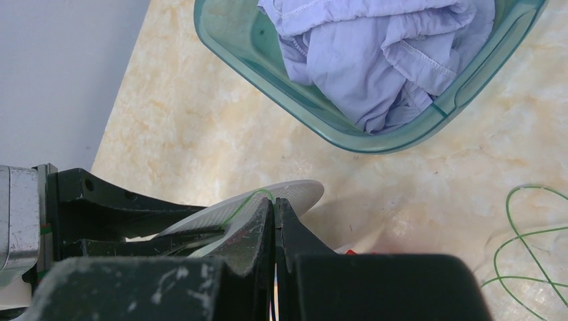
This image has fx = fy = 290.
1. Figure out whether the spot at pixel (5, 128) or the spot at pixel (447, 243) is nearer the camera. Return JSON.
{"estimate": "spot at pixel (447, 243)"}
2. what is distance of the spot at pixel (532, 237) to the camera
Report lengths in m. Return JSON.
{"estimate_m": 0.256}
3. Tell me if the spot at pixel (77, 174) is farther away than the spot at pixel (452, 174). Return JSON.
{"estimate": false}
4. Now find how far the spot at pixel (452, 174) is from the spot at pixel (47, 178). Report lengths in m. Return JSON.
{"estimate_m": 0.332}
5. I'd like to know the distance between the spot at pixel (77, 174) and the spot at pixel (494, 266). Report lengths in m. Return JSON.
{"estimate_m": 0.344}
6. does the spot at pixel (47, 178) sit further than 0.3 m away from the lens
Return JSON.
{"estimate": false}
